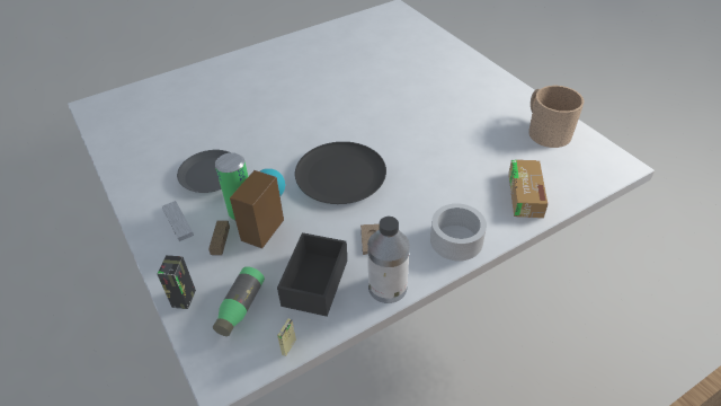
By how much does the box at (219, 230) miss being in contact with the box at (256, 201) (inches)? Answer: about 1 in
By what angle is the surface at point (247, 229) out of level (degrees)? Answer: about 90°
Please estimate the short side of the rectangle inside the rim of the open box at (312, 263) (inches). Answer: about 3 in
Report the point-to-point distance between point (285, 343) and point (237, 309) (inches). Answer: about 4 in
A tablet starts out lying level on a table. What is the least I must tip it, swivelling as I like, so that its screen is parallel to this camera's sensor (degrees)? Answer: about 45°
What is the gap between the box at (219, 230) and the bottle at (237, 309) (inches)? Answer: about 3 in
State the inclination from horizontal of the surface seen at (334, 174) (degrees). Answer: about 0°
